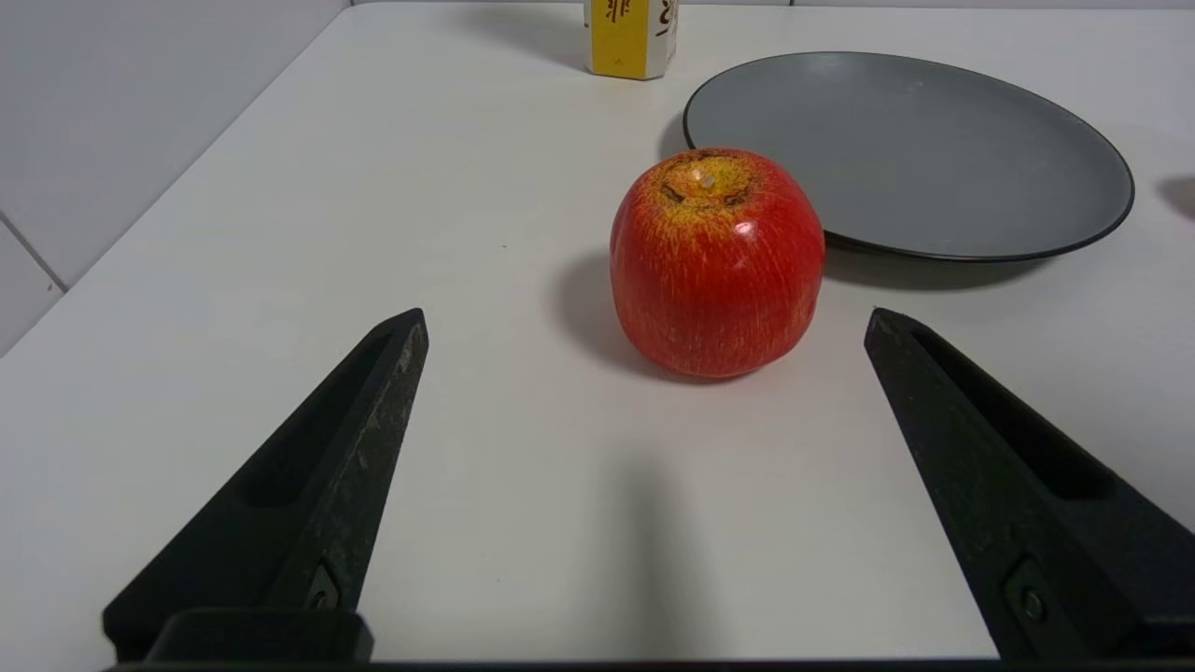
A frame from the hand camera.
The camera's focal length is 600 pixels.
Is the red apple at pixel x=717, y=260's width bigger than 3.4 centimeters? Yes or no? yes
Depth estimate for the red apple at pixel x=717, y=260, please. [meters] 0.187 meters
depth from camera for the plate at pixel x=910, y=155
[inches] 13.2 inches
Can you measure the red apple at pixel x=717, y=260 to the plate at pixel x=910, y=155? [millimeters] 217 millimeters
